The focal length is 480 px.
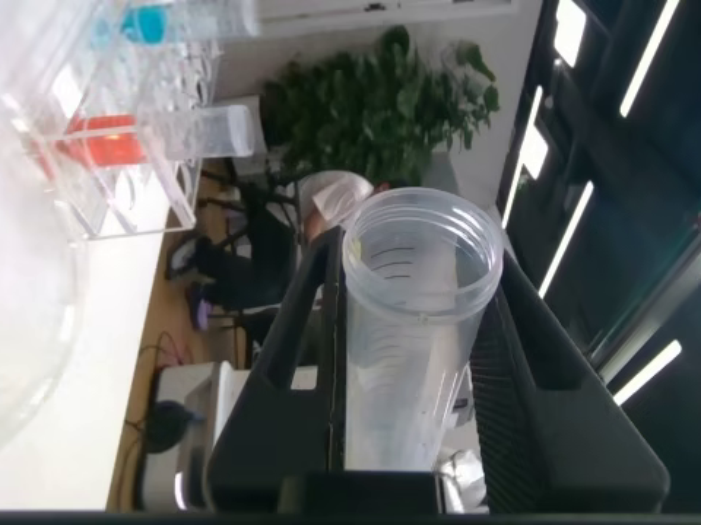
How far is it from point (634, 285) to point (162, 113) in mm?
4437

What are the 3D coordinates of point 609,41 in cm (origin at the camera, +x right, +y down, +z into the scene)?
(225.5, -192.1, 402.2)

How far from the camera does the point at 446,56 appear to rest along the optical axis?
2.889m

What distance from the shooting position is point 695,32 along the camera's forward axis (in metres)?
3.225

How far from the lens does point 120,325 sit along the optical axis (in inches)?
13.93

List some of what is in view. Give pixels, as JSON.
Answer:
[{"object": "tube", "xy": [414, 336]}]

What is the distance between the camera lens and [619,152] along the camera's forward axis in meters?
3.996

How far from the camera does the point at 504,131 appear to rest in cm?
354.3

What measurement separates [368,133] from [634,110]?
249.8 cm

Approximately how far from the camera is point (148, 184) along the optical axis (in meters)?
0.432

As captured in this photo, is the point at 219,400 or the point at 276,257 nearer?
the point at 219,400

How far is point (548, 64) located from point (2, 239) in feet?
18.322

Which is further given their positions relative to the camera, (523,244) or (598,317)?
(523,244)

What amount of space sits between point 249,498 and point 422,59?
3104 millimetres

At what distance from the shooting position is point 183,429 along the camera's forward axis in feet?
5.891

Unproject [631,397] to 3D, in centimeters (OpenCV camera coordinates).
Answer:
(260.7, 125.1, 425.3)

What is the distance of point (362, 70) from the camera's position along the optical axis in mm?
2745

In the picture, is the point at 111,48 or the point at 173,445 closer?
the point at 111,48
